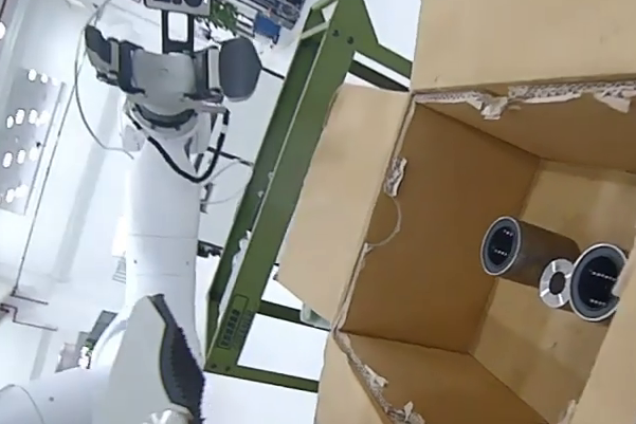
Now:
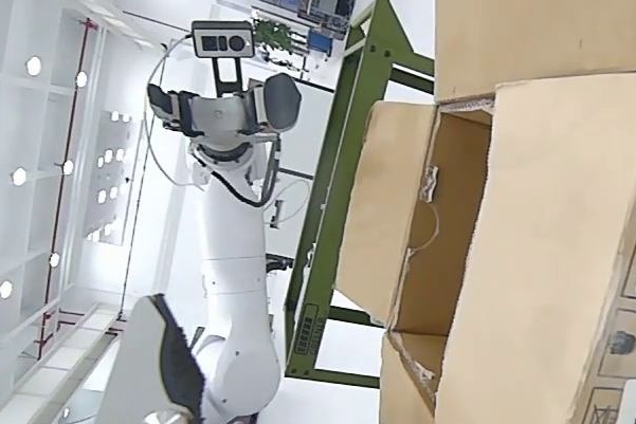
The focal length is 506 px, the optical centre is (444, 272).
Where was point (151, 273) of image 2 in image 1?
[55, 248]
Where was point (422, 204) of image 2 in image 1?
[385, 197]
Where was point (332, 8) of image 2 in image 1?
out of view
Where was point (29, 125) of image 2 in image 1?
out of view
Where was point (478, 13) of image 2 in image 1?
out of view
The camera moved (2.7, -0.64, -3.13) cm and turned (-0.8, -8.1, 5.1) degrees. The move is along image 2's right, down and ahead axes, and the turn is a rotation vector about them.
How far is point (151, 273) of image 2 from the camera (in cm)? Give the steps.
In image 1: (55, 248)
Lens distortion: too large to triangulate
Depth: about 647.8 cm
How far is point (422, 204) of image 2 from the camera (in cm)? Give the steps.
In image 1: (385, 197)
Lens distortion: small
Without the rotation = (385, 197) rotated by (0.8, 8.1, -5.1) degrees = (450, 193)
Disparity in x = 450 - 422 = 28 px
Pixels from centre = 450 - 444 = 6 px
Depth = (focal length * move right - pixels from centre * move ahead) / disparity = (506 * 2.7 - 6 * (-3.13)) / 28 = (1366.2 - (-18.78)) / 28 = 1384.98 / 28 = 49.5 cm
